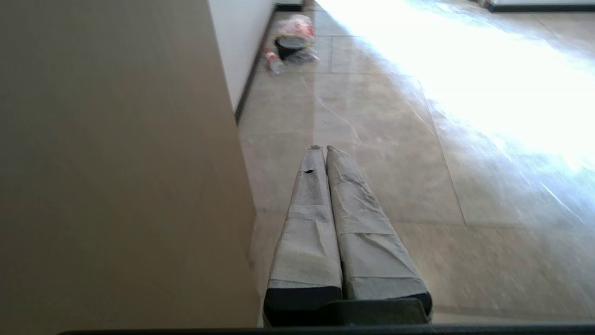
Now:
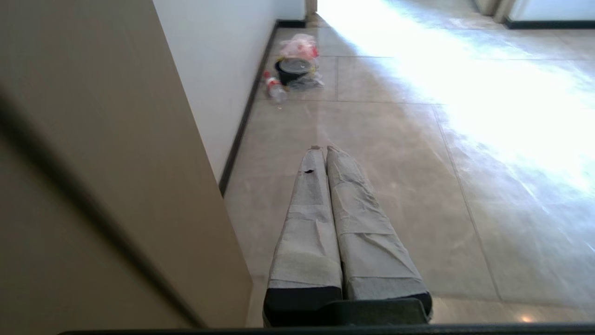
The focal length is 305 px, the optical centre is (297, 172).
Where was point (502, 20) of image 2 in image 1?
[485, 5]
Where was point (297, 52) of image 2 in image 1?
[294, 31]
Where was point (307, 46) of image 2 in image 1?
[304, 25]
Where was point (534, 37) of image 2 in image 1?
[514, 19]
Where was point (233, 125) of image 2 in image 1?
[237, 89]
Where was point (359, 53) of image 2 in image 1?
[351, 33]
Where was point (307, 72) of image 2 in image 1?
[303, 48]
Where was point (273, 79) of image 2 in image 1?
[273, 53]
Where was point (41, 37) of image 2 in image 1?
out of view
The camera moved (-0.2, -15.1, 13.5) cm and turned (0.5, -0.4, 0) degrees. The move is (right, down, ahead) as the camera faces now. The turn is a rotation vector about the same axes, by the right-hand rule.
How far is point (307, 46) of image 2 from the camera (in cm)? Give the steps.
Same point in image 1: (304, 25)
Lens distortion: small
Corrected for the turn = (304, 25) rotated by (-0.5, 0.4, 0) degrees = (306, 28)
Disparity in y = 28 − 46 = -18 px
Pixels from centre = 28 − 172 = -144 px
Depth = (focal length × move down − pixels from centre × move ahead) / disparity = (305 × (-15.1) − (-144) × 13.5) / (-18) = (-4605.5 − (-1944)) / (-18) = -2661.5 / (-18) = 147.9 cm
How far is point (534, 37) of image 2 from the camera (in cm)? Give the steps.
Same point in image 1: (514, 19)
Lens distortion: small
Corrected for the turn = (514, 19) rotated by (-0.5, 0.4, 0) degrees = (516, 22)
Disparity in x = 516 − 534 = -18 px
Pixels from centre = 516 − 297 = 219 px
Depth = (focal length × move right − pixels from centre × move ahead) / disparity = (305 × (-0.2) − 219 × 13.5) / (-18) = (-61 − 2956.5) / (-18) = -3017.5 / (-18) = 167.6 cm
